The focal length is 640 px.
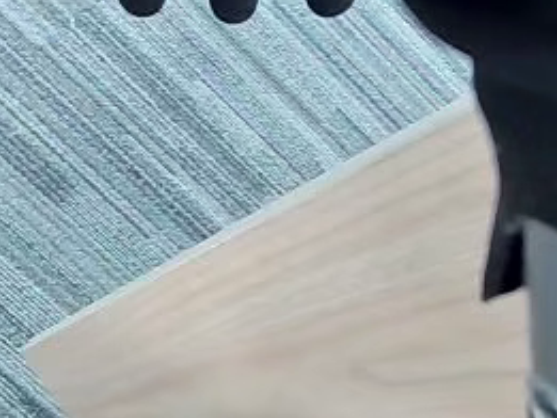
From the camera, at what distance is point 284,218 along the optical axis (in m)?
0.242

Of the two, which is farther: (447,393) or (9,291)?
(9,291)

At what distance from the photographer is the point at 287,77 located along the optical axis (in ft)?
2.736

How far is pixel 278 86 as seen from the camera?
0.818 meters

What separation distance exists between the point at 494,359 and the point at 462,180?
0.199ft

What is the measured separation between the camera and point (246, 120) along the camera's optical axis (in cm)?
76.4

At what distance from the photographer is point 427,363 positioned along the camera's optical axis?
9.06 inches

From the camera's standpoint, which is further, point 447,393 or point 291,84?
point 291,84

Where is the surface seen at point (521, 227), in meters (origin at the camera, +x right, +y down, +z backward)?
(0.023, 0.001, -0.066)

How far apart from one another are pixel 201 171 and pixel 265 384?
430 mm

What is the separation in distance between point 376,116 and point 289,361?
2.254ft

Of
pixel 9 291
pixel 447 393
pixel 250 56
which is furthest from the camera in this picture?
pixel 250 56

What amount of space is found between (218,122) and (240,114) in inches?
1.49

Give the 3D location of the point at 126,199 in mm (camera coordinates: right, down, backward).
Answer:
(-151, -10, -632)

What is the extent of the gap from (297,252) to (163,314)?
0.354 feet

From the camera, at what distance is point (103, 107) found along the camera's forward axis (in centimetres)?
64.8

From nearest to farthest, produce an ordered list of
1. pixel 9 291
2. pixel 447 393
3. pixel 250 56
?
pixel 447 393 < pixel 9 291 < pixel 250 56

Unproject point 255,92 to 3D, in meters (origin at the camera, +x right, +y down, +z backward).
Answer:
(-0.030, -0.145, -0.788)

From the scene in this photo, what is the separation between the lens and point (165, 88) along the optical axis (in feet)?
2.312

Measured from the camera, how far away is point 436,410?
24.0 centimetres

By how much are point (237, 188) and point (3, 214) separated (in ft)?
0.863

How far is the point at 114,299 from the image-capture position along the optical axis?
0.350m
